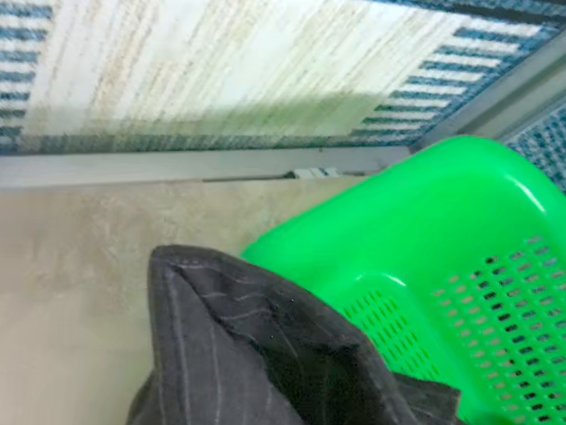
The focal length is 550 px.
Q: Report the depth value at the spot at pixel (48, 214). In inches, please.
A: About 11.1 in
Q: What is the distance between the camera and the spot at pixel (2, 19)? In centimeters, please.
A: About 23.5 cm
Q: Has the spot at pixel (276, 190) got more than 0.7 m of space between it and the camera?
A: No
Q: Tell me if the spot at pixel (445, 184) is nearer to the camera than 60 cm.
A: Yes
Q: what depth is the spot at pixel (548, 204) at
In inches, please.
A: About 14.4 in
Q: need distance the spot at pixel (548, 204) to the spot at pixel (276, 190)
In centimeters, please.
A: About 14.8 cm
